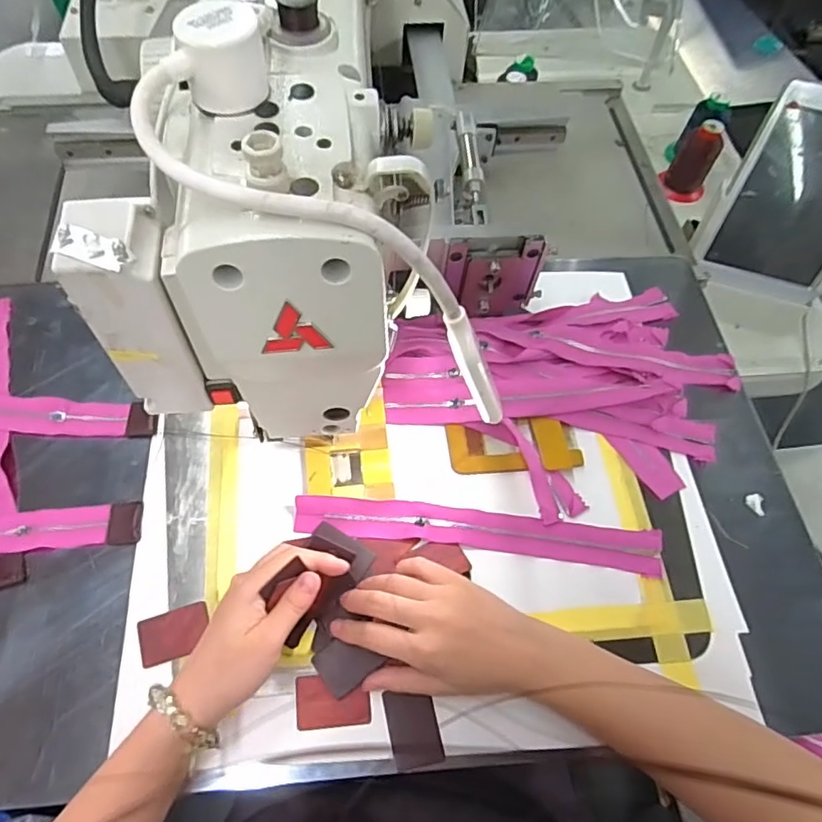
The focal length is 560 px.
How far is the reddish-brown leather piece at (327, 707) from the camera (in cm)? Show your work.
Endpoints: (295, 703), (370, 703)
Physical size ≈ 5.3 cm
Size in the image = 370 - 295 = 75 px
Distance = focal length * physical size / size in the image = 560 * 5.3 / 75 = 39.6 cm
